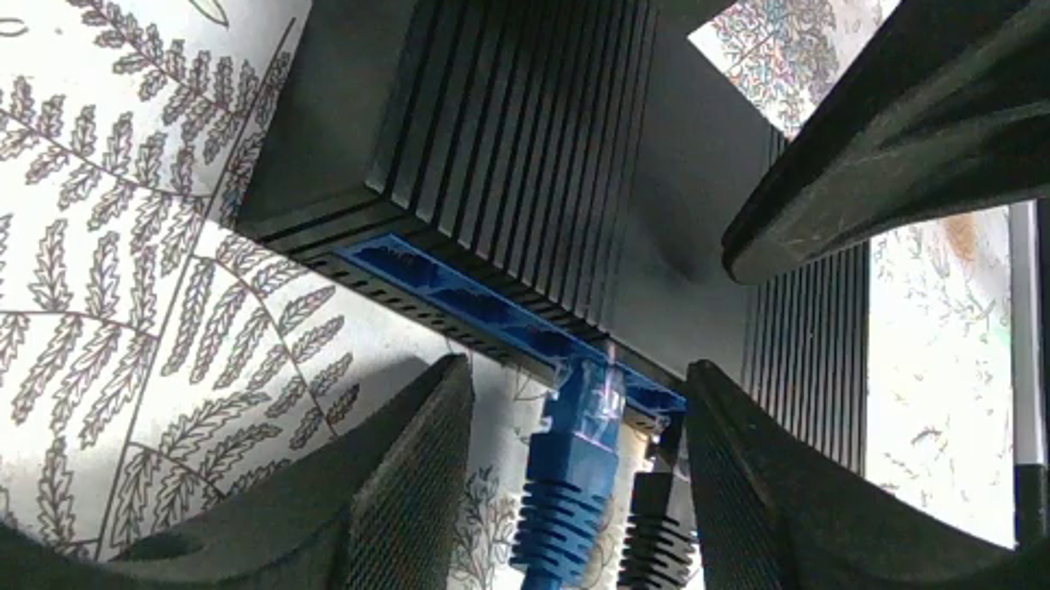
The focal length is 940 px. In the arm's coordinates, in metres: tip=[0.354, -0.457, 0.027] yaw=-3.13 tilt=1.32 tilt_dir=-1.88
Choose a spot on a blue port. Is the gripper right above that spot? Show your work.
Blue port: pixel (388, 257)
Going straight down, the gripper lands at: (574, 369)
Gap right in the picture ≈ -0.033 m
Gap up in the picture ≈ 0.012 m
Picture right, in the arm's axes = (cos(yaw), sin(yaw)) = (cos(-3.13), sin(-3.13)) = (-1.000, -0.012)
Picture up, in the arm's axes = (-sin(yaw), cos(yaw)) = (0.012, -1.000)
Move = gap right × picture right + gap up × picture up = -0.033 × (-1.000, -0.012) + 0.012 × (0.012, -1.000) = (0.033, -0.012) m
New position = tip + move = (0.354, -0.457) + (0.033, -0.012) = (0.387, -0.469) m
Length of the move = √(0.033² + (-0.012)²) = 0.035 m
Lined up (within 0.02 m)? 0.035 ≥ 0.02, so no
